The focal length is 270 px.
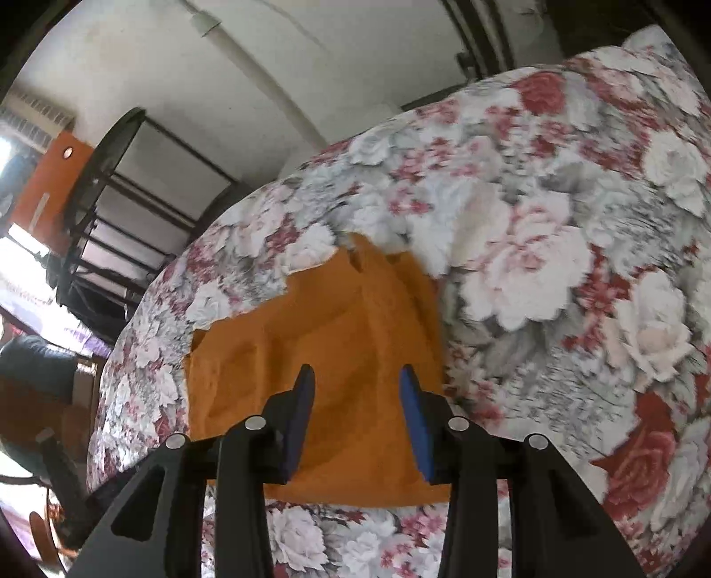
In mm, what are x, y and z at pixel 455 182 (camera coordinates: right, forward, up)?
(77, 184, 90)

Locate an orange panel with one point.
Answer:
(49, 187)

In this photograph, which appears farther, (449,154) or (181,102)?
(181,102)

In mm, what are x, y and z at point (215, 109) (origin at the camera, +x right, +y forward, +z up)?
(-375, 516, 510)

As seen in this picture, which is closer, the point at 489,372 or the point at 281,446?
the point at 281,446

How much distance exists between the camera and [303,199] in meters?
0.298

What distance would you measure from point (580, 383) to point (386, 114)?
61.6 cm

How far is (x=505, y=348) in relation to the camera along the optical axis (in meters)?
0.155

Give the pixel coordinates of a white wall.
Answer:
[311,58]

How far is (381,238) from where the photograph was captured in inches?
8.70

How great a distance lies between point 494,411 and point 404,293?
10.1 centimetres

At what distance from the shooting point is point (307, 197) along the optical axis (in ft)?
0.972

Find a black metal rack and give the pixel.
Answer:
(151,201)

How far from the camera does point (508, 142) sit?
165 mm

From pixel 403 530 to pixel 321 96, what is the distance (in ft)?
2.446

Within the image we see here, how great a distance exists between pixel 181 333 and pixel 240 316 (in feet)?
0.554

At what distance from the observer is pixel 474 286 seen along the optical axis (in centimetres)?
18.0

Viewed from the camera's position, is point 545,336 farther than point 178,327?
No

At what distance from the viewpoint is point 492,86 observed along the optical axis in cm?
17.7

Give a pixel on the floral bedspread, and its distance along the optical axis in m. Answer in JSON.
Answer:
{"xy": [556, 267], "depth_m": 0.146}

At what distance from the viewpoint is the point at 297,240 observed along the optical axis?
0.278 metres
